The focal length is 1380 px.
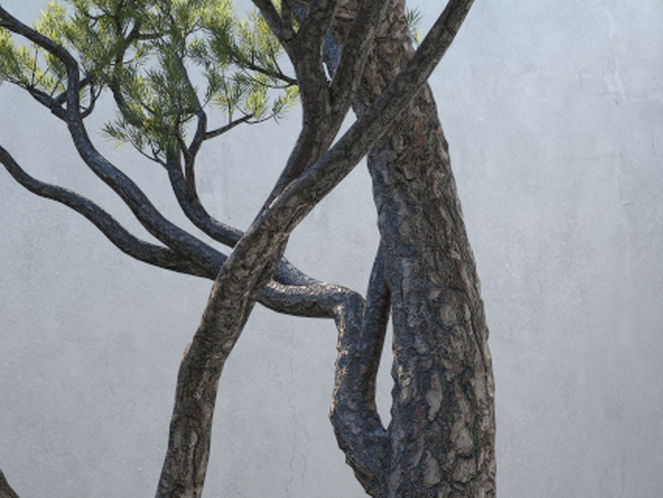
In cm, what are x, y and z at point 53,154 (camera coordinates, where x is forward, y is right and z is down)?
(465, -92, -31)

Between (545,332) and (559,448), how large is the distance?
1.54 feet

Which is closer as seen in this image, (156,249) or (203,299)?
(156,249)

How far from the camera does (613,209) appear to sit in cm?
564

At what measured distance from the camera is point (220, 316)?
1479 millimetres

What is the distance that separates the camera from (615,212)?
5647 mm

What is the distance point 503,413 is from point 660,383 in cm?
79

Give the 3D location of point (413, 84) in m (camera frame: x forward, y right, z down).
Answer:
(1.33, 0.08, -0.16)

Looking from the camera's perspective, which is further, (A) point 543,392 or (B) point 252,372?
(A) point 543,392

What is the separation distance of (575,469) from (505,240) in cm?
96

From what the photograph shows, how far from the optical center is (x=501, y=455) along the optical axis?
530 cm

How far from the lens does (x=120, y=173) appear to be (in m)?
2.21

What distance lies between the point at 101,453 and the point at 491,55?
2.17 meters

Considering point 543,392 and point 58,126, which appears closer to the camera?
point 58,126

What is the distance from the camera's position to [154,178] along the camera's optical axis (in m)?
4.80

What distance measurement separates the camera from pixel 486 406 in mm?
1820

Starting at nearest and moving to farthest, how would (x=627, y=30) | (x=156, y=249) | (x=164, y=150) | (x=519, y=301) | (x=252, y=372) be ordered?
1. (x=156, y=249)
2. (x=164, y=150)
3. (x=252, y=372)
4. (x=519, y=301)
5. (x=627, y=30)

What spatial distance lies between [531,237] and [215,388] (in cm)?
396

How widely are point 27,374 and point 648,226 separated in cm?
264

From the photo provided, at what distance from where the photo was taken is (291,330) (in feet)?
16.3

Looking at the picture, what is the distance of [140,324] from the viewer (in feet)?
15.5

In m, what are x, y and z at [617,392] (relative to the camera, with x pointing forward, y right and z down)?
(5.57, 1.17, 0.59)

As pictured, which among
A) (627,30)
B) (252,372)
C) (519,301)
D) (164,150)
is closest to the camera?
(164,150)
